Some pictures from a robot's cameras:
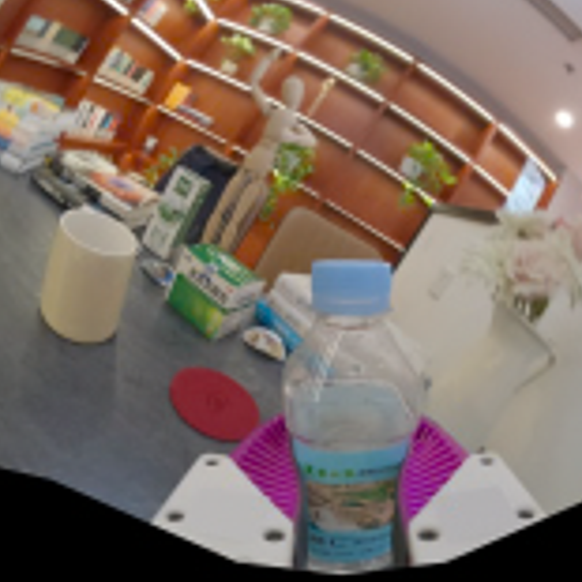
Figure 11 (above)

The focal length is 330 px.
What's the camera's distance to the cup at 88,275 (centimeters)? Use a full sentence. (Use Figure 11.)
Looking through the camera, the cup at 88,275 is about 21.7 centimetres away.

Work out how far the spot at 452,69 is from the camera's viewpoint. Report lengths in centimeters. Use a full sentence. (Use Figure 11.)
The distance from the camera to the spot at 452,69 is 186.2 centimetres.

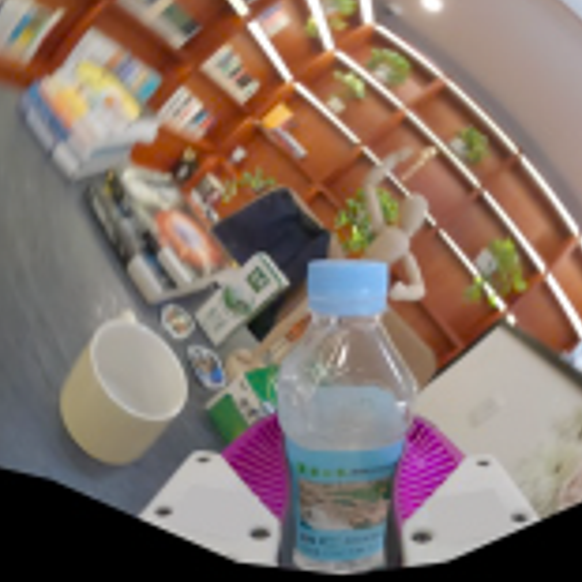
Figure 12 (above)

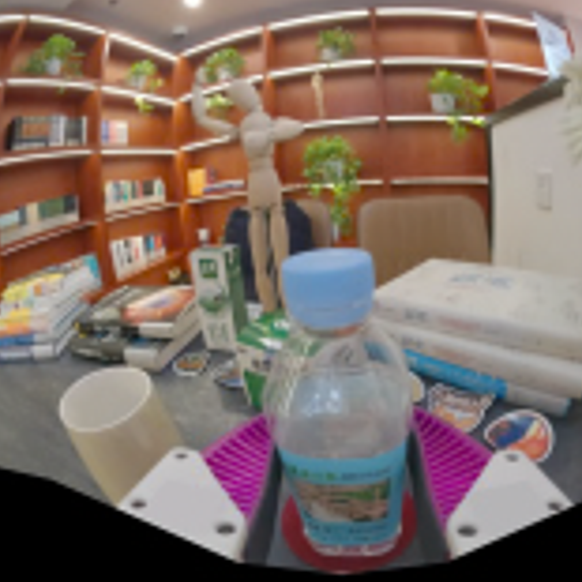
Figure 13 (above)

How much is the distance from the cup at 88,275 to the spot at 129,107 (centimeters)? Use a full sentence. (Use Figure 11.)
The distance from the cup at 88,275 to the spot at 129,107 is 270.4 centimetres.

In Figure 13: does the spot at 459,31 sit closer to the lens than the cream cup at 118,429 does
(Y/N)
N

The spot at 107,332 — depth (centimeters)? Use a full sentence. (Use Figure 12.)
The spot at 107,332 has a depth from the camera of 20.7 centimetres.

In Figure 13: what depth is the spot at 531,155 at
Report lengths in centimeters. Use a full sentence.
The range from the camera to the spot at 531,155 is 64.8 centimetres.

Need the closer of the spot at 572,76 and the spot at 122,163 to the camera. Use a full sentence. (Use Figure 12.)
Of the spot at 572,76 and the spot at 122,163, the camera is closer to the spot at 122,163.

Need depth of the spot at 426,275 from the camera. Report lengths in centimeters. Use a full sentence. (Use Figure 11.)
The spot at 426,275 is at a depth of 104.6 centimetres.

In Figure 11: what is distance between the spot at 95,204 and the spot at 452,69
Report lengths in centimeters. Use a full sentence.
A straight line from the spot at 95,204 to the spot at 452,69 would be 260.3 centimetres long.

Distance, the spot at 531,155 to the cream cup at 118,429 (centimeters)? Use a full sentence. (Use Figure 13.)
Measured point to point, the spot at 531,155 and the cream cup at 118,429 are 99.0 centimetres apart.

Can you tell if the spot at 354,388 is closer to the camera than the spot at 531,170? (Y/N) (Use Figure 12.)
Y

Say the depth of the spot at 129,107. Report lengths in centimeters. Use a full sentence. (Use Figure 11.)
Along the camera's viewing axis, the spot at 129,107 is 213.1 centimetres out.

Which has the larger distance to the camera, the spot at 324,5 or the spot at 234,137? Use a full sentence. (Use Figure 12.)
Between the spot at 324,5 and the spot at 234,137, the object deeper in the scene is the spot at 234,137.

